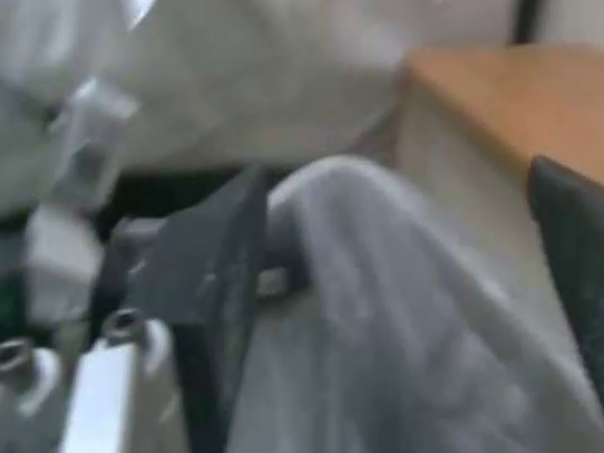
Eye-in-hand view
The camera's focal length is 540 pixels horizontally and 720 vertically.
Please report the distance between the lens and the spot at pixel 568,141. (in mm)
About 481 millimetres.
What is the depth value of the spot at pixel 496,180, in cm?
About 48.9 centimetres.
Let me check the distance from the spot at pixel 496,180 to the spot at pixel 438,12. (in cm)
About 27.2 centimetres.
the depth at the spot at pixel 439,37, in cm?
About 70.7 centimetres.
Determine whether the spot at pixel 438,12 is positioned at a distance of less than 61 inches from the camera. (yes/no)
Yes.
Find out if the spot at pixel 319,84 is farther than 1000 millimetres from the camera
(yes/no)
No.
